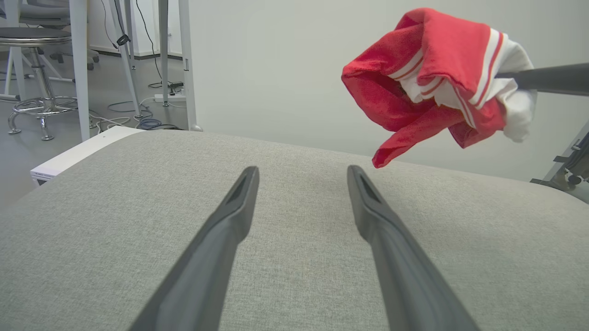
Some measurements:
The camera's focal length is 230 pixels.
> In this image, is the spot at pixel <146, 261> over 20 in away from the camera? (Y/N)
N
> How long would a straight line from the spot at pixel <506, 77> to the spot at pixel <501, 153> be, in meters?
0.681
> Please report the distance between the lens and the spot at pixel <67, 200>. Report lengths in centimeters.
27.0
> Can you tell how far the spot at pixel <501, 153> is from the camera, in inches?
26.5
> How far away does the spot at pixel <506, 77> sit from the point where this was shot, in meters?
0.179
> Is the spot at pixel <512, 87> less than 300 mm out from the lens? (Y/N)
Y
